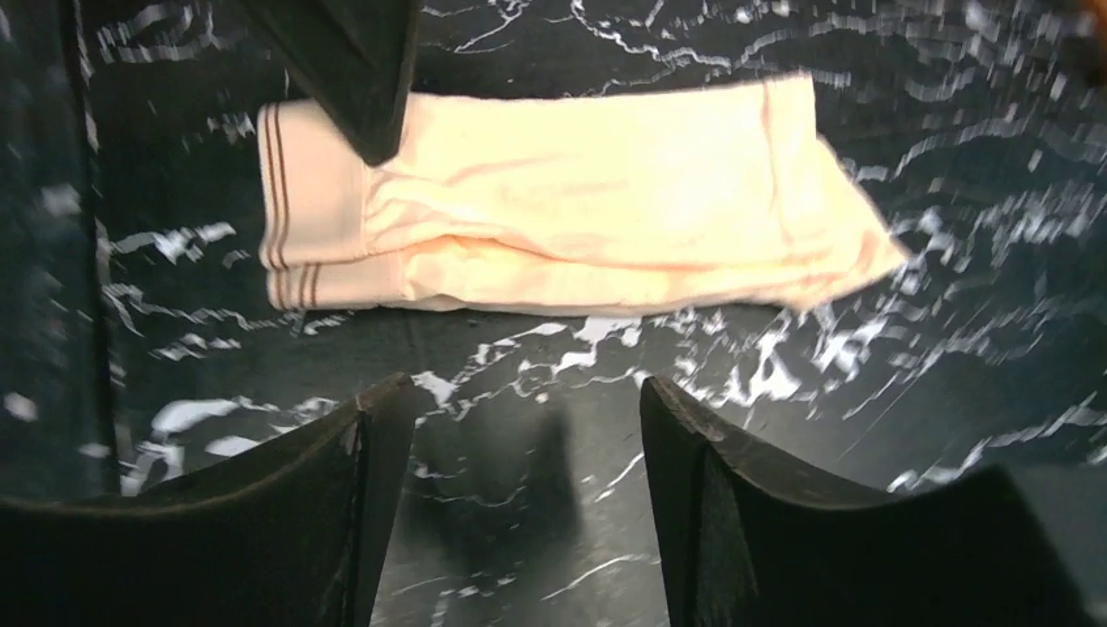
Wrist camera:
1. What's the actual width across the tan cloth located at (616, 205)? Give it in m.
0.087 m.
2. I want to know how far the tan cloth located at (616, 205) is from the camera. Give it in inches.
8.7 in.
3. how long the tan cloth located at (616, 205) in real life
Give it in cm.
23.9 cm.
